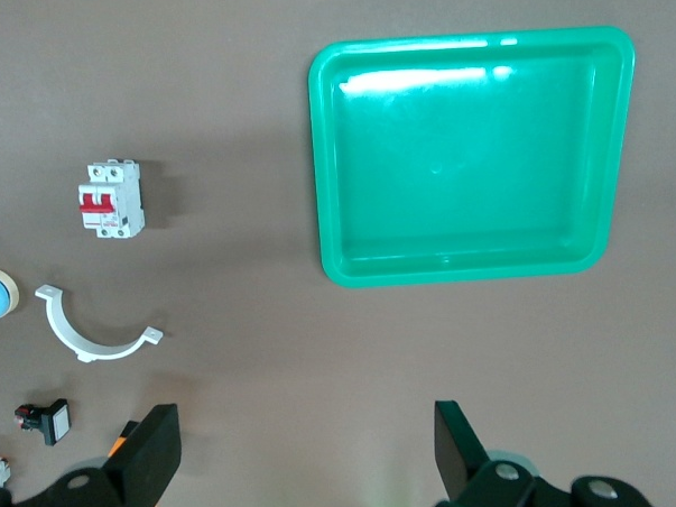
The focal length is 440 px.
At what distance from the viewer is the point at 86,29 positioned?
1.425 ft

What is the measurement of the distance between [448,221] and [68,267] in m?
0.459

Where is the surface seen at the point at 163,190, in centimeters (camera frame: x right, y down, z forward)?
(-19.9, -7.2, 49.1)

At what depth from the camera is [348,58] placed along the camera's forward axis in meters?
0.436

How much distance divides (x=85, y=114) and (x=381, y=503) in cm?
65.9

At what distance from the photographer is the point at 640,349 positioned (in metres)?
0.582

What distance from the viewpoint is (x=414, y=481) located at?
0.646 m

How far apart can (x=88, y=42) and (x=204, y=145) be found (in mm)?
151

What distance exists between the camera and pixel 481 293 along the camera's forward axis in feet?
1.792

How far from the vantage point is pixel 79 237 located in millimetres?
505

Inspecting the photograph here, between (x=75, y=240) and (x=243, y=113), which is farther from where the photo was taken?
(x=75, y=240)

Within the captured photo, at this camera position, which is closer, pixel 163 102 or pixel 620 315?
pixel 163 102

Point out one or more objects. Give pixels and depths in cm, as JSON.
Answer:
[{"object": "green tray", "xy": [468, 162], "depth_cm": 49.2}]

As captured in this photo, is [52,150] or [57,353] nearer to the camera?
[52,150]

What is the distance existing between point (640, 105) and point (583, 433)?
45.0 cm

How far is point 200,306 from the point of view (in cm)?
54.0

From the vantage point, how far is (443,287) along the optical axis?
1.778 ft

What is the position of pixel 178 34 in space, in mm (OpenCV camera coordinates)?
(-163, -224, 439)
